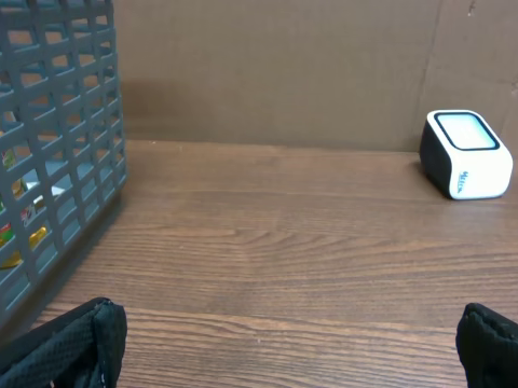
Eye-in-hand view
How far forward until the jaws are level with the grey basket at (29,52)?
182 mm
How far should the hand move laterally to line up with the grey basket?
175 mm to the left
How much do I need to move up or down, in my own frame, to center the gripper on the grey basket?
56 mm up
